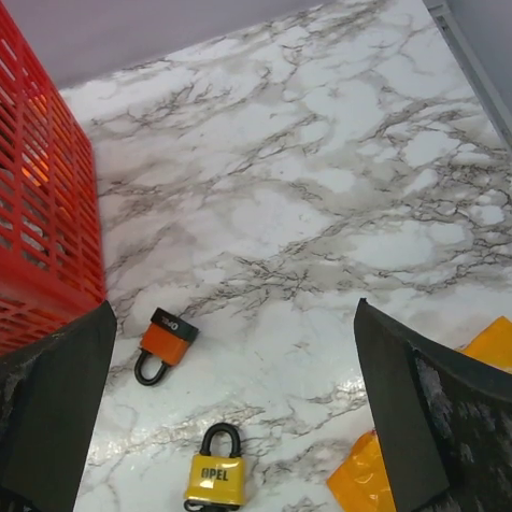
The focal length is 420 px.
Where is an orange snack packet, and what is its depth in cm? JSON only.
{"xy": [358, 484], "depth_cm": 30.4}
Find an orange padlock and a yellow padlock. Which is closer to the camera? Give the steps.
Orange padlock: pixel (169, 336), depth ≈ 40.4 cm
Yellow padlock: pixel (215, 488), depth ≈ 33.5 cm
Depths: 33.5 < 40.4
Answer: yellow padlock
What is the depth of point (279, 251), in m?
0.439
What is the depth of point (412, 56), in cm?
50.4
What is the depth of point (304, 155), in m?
0.479
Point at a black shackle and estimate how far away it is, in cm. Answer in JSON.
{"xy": [229, 429], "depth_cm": 36.6}
